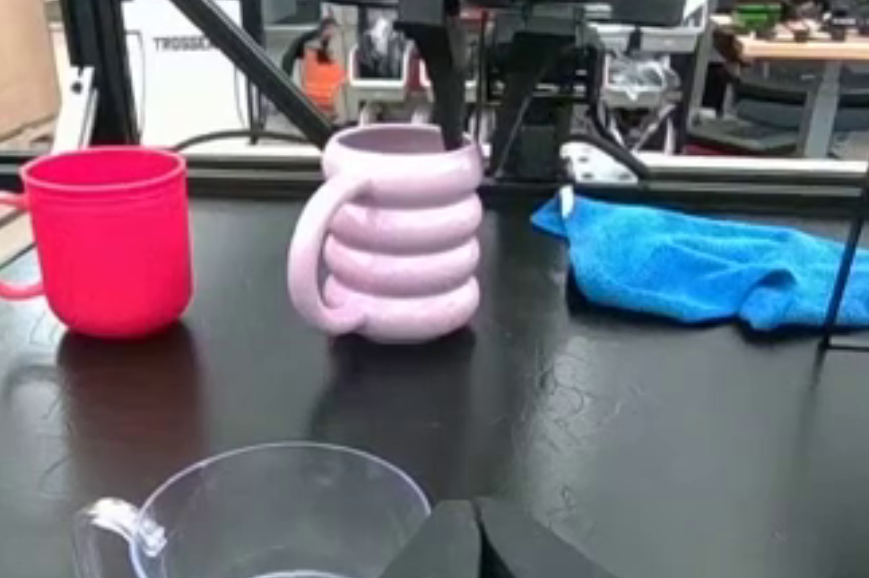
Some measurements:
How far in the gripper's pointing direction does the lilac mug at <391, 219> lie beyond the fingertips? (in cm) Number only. 34.8
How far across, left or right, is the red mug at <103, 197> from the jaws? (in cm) 15.7 left
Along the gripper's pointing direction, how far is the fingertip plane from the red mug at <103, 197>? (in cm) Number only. 35.2
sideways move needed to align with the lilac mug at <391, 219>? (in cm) 0.9 left
